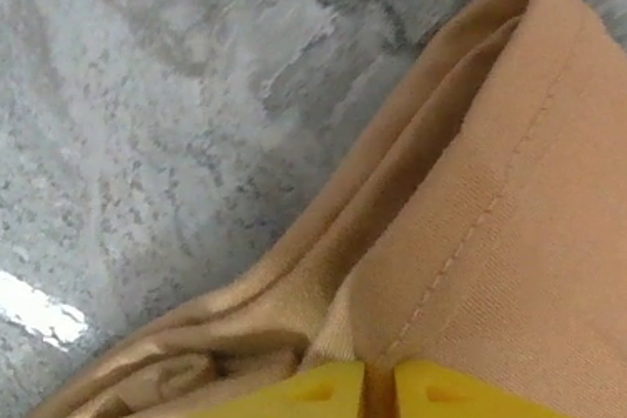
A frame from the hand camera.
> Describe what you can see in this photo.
A piece of tan fabric with a stitched seam lies folded and bunched up on a grey, marbled surface. Two yellow gripper fingers reach in from the bottom edge, close to the cloth. A bright patch of reflected light shows on the surface at the left.
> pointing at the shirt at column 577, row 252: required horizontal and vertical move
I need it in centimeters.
3.8 cm right; 0.1 cm up.
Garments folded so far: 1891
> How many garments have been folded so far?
So far, 1891 garments have been folded.
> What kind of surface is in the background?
A shiny grey marbled surface
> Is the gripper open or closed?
Nearly closed, with a narrow gap
